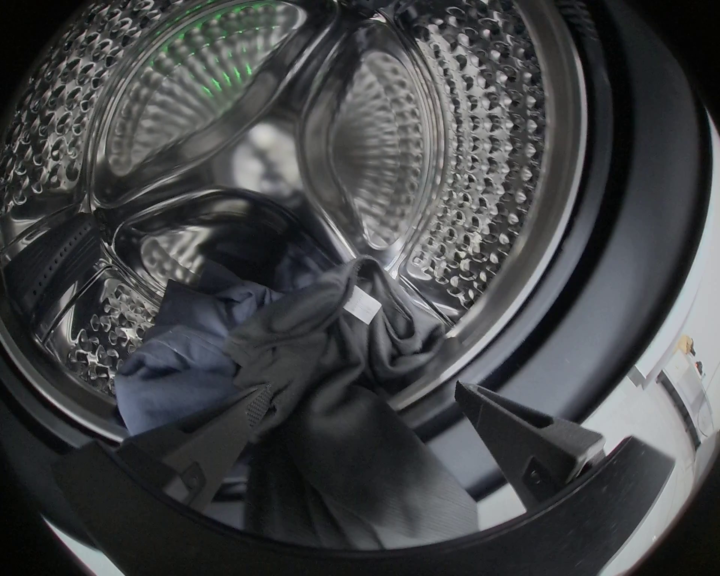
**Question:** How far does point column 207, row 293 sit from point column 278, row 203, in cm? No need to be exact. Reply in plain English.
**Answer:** The distance separating point column 278, row 203 and point column 207, row 293 is roughly 14cm.

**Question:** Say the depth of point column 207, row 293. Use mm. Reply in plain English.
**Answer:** In camera coordinates, point column 207, row 293 has a depth of 184mm.

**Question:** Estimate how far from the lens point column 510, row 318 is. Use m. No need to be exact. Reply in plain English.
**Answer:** The estimated depth of point column 510, row 318 from the camera is 0.09m.

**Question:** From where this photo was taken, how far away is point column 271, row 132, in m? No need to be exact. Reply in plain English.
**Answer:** Looking through the camera, point column 271, row 132 is about 0.16m away.

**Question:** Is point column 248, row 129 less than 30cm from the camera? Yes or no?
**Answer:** yes

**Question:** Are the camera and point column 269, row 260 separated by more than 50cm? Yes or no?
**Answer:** no

